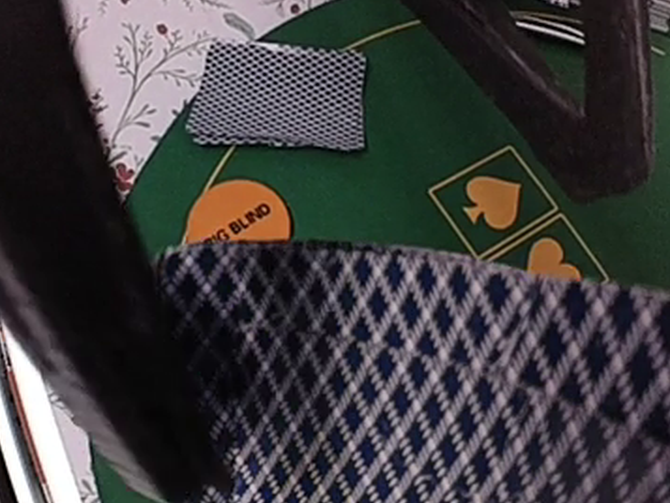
Of the spot at pixel 425,179 and the spot at pixel 32,201, which has the smaller depth? Answer in a sentence.
Looking at the spot at pixel 425,179 and the spot at pixel 32,201, what sits nearer the lens is the spot at pixel 32,201.
quick q: the spot at pixel 614,320 under 7.2 cm from the cam?
Yep.
The spot at pixel 169,102 — depth, in cm? Answer in a sentence.
From where the picture was taken, the spot at pixel 169,102 is about 32.5 cm away.
